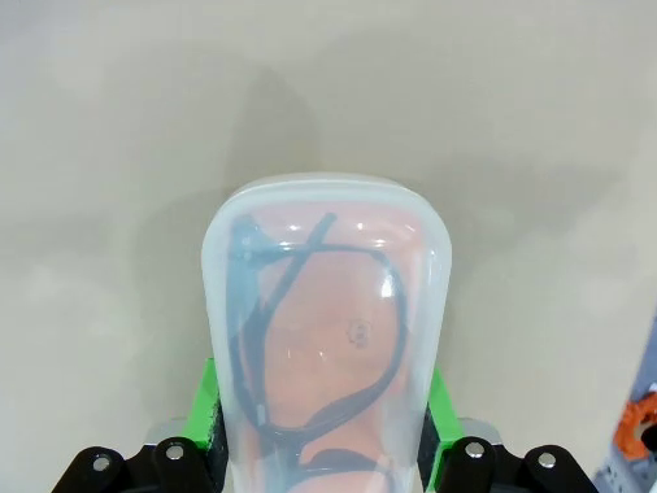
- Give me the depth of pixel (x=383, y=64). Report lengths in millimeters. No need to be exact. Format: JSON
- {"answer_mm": 146}
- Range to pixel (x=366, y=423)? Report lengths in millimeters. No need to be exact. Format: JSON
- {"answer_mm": 121}
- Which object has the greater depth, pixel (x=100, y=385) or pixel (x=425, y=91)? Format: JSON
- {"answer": "pixel (x=100, y=385)"}
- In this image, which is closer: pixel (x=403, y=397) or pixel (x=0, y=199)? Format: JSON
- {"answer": "pixel (x=403, y=397)"}
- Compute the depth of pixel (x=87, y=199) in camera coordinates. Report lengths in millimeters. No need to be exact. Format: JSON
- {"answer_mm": 155}
